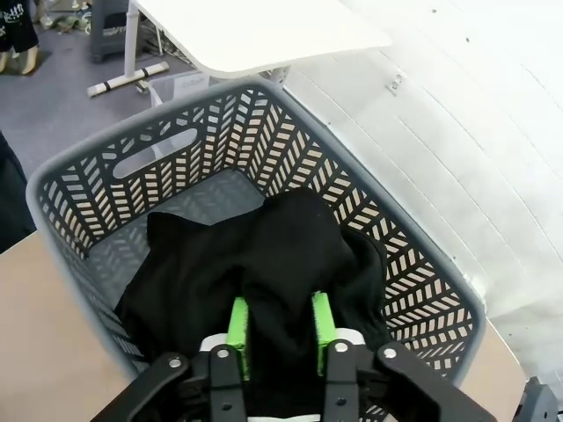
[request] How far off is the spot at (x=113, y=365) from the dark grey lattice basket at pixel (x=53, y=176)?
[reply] 16.8 cm
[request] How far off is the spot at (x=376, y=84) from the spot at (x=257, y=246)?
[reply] 145.3 cm
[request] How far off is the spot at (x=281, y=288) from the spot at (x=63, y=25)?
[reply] 251.0 cm
